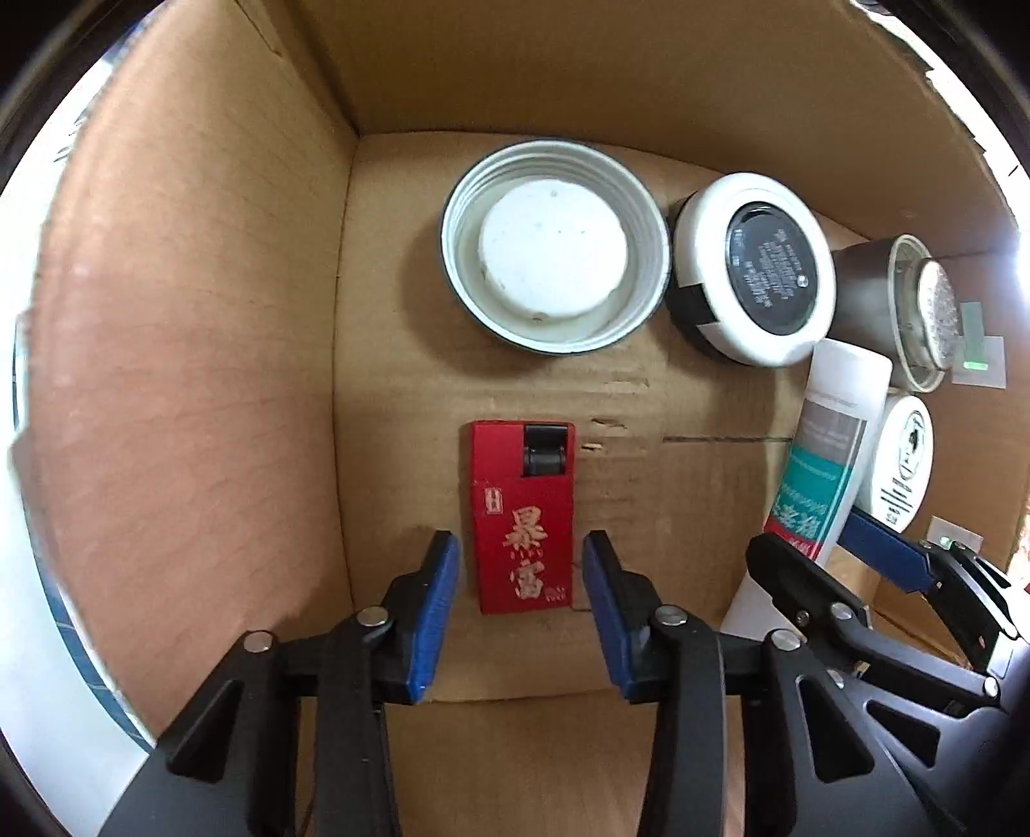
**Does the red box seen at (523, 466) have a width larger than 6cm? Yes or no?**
no

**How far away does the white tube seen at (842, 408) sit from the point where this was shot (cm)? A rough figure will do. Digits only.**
11

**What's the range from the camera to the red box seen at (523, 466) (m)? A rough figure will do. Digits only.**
0.13

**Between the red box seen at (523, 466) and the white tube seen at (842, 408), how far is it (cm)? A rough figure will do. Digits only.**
12

